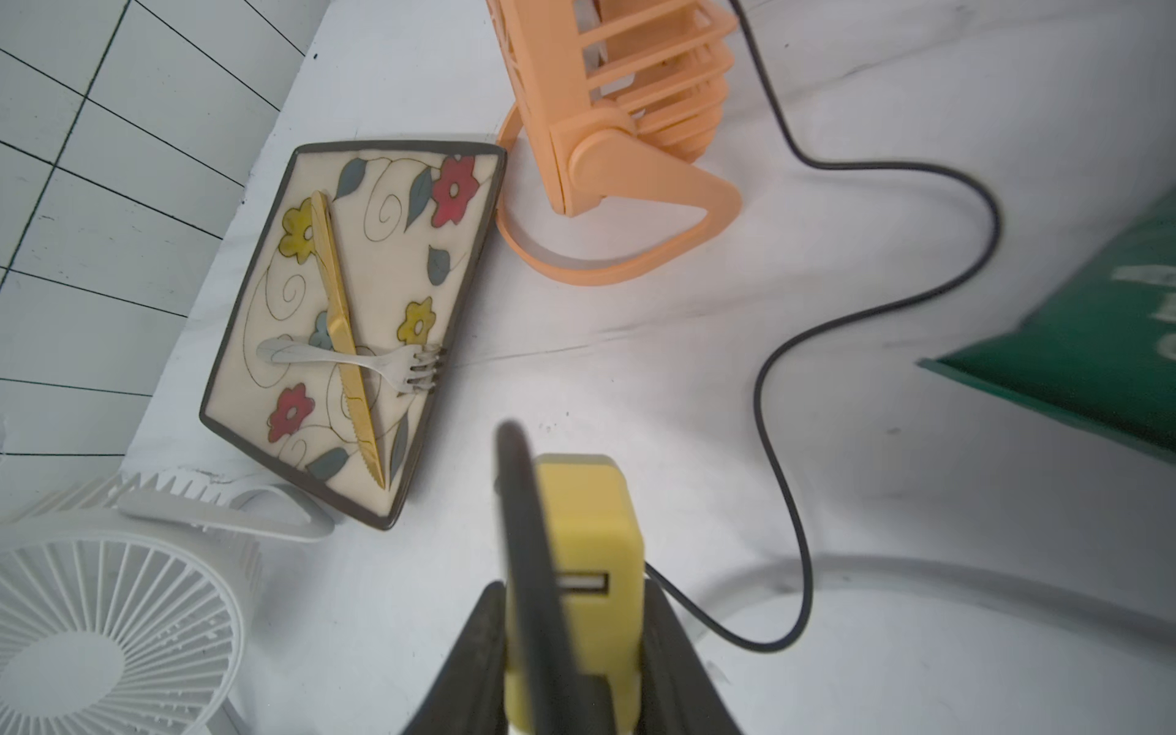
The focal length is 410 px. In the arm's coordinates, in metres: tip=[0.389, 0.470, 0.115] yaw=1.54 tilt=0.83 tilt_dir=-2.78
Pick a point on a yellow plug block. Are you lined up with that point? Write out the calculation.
Yellow plug block: at (594, 534)
Where the gripper would land, going straight down: (662, 554)
Gap right in the picture ≈ 0.014 m, ignoring height (the point only appears left of the landing spot because of the viewpoint)
Gap up in the picture ≈ 0.015 m
Picture right, in the arm's axes = (cos(yaw), sin(yaw)) = (cos(1.54), sin(1.54)) = (0.031, 1.000)
Picture up, in the arm's axes = (-sin(yaw), cos(yaw)) = (-1.000, 0.031)
Move = gap right × picture right + gap up × picture up = 0.014 × (0.031, 1.000) + 0.015 × (-1.000, 0.031) = (-0.015, 0.014) m
Target = tip + move = (0.389, 0.470) + (-0.015, 0.014) = (0.374, 0.484) m
Distance to move = √((-0.015)² + 0.014²) = 0.021 m
Lined up (within 0.02 m)? 0.021 ≥ 0.02, so no
